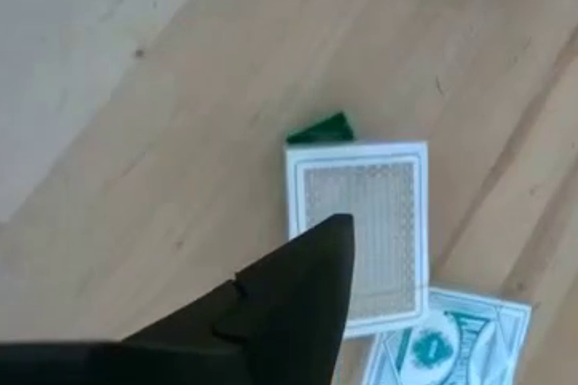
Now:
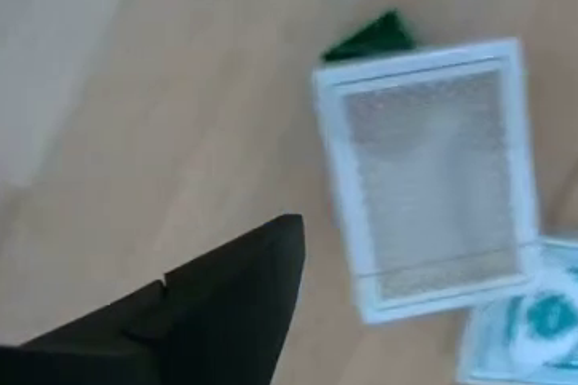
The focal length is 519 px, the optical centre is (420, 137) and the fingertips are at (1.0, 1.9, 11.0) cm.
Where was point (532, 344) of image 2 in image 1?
[416, 371]
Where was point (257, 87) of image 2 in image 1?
[223, 160]
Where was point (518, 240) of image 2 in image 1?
[415, 283]
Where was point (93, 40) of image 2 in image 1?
[94, 106]
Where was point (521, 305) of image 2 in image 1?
[409, 339]
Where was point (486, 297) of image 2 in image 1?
[390, 327]
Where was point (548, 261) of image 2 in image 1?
[431, 304]
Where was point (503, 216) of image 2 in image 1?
[406, 265]
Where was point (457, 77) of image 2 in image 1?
[384, 164]
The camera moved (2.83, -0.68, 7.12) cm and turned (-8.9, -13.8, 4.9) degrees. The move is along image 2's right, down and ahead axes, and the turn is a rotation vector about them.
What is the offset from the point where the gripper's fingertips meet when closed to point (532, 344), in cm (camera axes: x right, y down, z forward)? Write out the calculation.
In image 1: (416, 371)
Lens distortion: small
Corrected for the turn = (416, 371) rotated by (8.9, 13.8, -4.9) degrees = (556, 279)
Shift in y = 279 - 344 = -65 px
Pixels from centre = 279 - 137 = 142 px
Depth = (focal length * move down - pixels from centre * move ahead) / shift = (519 * (-0.68) - 142 * 7.12) / (-65) = (-352.92 - 1011.04) / (-65) = -1363.96 / (-65) = 21.0 cm
Right of the camera = (x - centre x) * depth / focal length = (532 - 420) * 21.0 / 519 = 4.5 cm
Down from the camera = (y - centre y) * depth / focal length = (344 - 137) * 21.0 / 519 = 8.4 cm
Offset = (right, down, depth) - fingertips = (4.5, 8.4, 21.0) - (1.0, 1.9, 11.0) = (3.5, 6.5, 10.0) cm
If I closed now, would that point be between the fingertips? no
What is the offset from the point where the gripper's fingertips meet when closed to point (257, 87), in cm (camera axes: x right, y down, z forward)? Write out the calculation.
In image 1: (223, 160)
Lens distortion: small
Corrected for the turn = (223, 160) rotated by (8.9, 13.8, -4.9) degrees = (355, 91)
Shift in x = 355 - 257 = 98 px
Pixels from centre = 355 - 420 = -65 px
Depth = (focal length * move right - pixels from centre * move ahead) / shift = (519 * 2.83 - (-65) * 7.12) / 98 = (1468.77 - (-462.8)) / 98 = 1931.57 / 98 = 19.7 cm
Right of the camera = (x - centre x) * depth / focal length = (257 - 420) * 19.7 / 519 = -6.2 cm
Down from the camera = (y - centre y) * depth / focal length = (87 - 137) * 19.7 / 519 = -1.9 cm
Offset = (right, down, depth) - fingertips = (-6.2, -1.9, 19.7) - (1.0, 1.9, 11.0) = (-7.2, -3.8, 8.7) cm
If I closed now, would that point be between the fingertips? no
